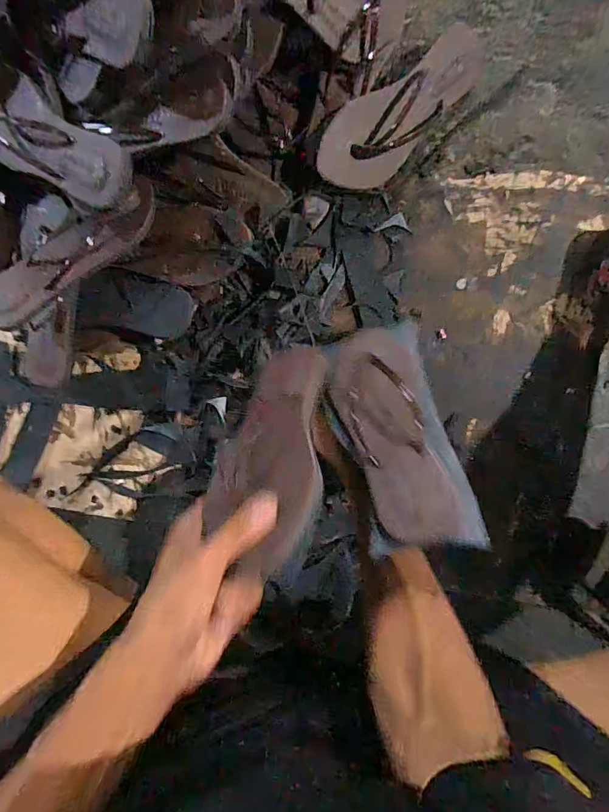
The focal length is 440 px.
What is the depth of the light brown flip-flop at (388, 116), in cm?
55.1
